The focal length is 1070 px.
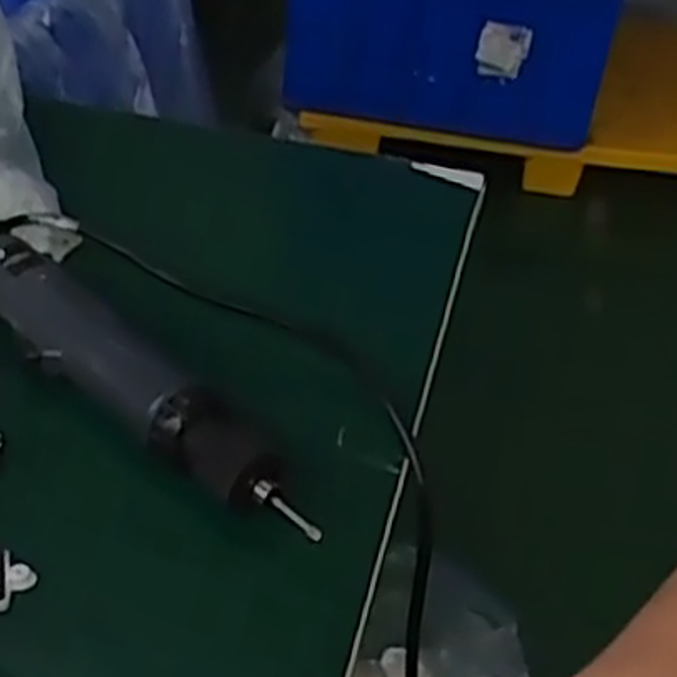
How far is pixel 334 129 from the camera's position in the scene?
7.460ft

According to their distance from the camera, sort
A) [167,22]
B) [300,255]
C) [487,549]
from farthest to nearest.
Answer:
1. [487,549]
2. [167,22]
3. [300,255]

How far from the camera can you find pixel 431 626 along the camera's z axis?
96.8 centimetres

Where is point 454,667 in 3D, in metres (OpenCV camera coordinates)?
(0.100, 0.283, 0.912)

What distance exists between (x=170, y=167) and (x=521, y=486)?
0.900m

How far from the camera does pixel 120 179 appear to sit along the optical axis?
904 mm

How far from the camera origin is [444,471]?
157.1cm

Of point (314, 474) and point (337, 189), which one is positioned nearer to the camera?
point (314, 474)

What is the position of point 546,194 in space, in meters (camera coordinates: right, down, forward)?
(0.436, -0.302, 2.342)

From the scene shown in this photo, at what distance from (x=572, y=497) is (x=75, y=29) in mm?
990

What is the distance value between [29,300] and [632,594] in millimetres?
1315

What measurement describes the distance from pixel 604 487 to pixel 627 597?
0.618 ft

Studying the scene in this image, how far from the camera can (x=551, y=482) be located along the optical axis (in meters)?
1.602

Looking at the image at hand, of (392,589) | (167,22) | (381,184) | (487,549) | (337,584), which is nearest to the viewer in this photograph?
(337,584)

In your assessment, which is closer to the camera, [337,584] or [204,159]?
[337,584]

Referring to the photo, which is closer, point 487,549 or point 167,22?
point 167,22

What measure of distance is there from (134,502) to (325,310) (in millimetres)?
501

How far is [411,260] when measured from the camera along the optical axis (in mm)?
877

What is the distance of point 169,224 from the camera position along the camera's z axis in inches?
36.64

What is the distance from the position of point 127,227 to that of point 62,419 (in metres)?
0.473

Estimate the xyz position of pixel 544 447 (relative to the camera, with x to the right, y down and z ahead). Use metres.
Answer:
(0.299, 0.160, 1.581)

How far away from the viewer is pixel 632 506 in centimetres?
158.7

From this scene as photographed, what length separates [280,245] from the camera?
913mm
